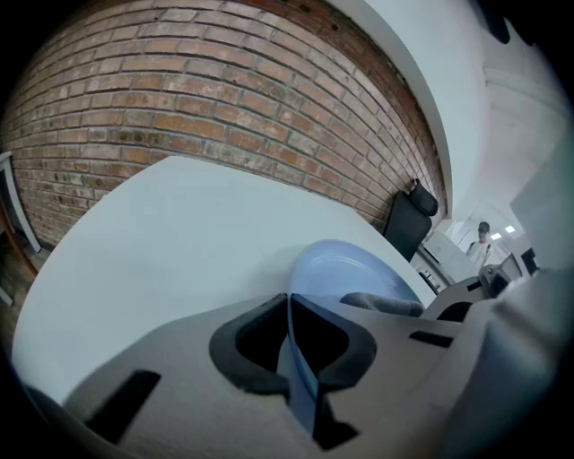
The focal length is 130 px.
**Question:** Give me the depth of the black chair near <411, 222>. In centimetres, please.
**Answer:** About 75.9 centimetres.

**Question:** Give me the depth of the spot at pixel <401, 265>. In centimetres, please.
**Answer:** About 36.3 centimetres.

**Question:** Give me the depth of the spot at pixel <395, 121>. In centimetres, please.
**Answer:** About 44.1 centimetres.

**Question:** Give me the depth of the plate near <345, 273>. In centimetres, please.
**Answer:** About 18.4 centimetres.

**Question:** Give me the depth of the spot at pixel <232, 137>. In centimetres, please.
**Answer:** About 35.8 centimetres.

**Question:** Give me the depth of the spot at pixel <206, 247>. In centimetres, please.
**Answer:** About 14.7 centimetres.

